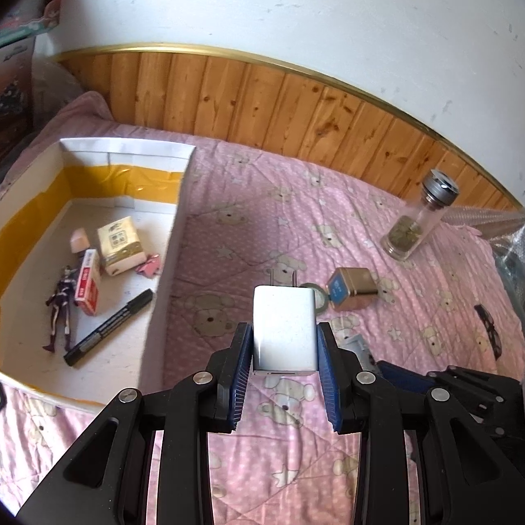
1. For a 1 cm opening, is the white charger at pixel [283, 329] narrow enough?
Nope
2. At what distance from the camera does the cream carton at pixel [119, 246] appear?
About 26.4 cm
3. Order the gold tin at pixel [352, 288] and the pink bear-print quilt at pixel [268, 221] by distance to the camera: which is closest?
The gold tin
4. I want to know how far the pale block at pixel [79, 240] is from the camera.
About 23.1 cm
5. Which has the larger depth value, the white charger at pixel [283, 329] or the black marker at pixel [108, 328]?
The black marker
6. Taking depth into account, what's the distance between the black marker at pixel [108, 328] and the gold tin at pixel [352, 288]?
About 29.3 cm
